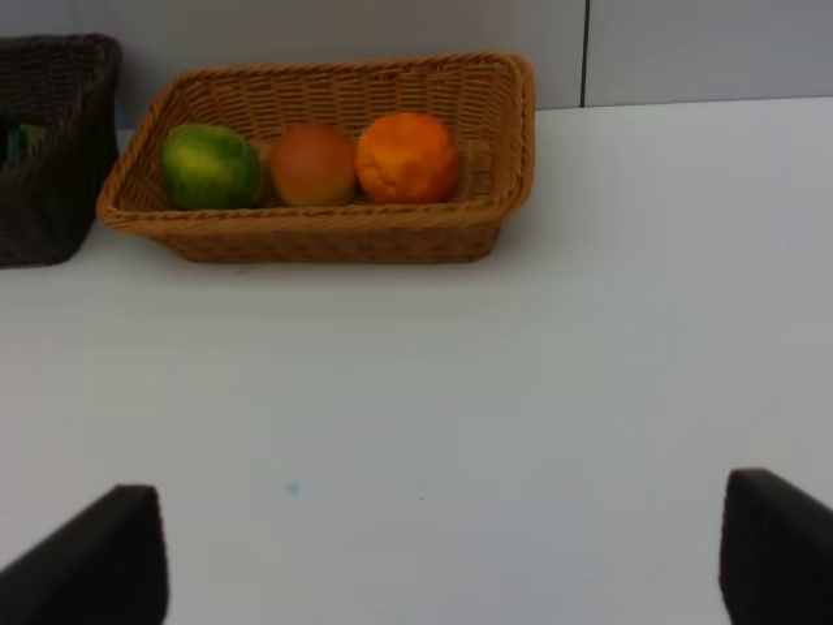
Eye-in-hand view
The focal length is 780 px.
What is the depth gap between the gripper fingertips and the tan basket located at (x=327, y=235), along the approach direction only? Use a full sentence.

Counting only the direction the gripper points, the tan basket located at (x=327, y=235) is ahead of the jaw tips by 403 millimetres.

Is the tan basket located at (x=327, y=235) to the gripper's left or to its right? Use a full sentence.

In the photo, the tan basket located at (x=327, y=235) is found to the left of the gripper.

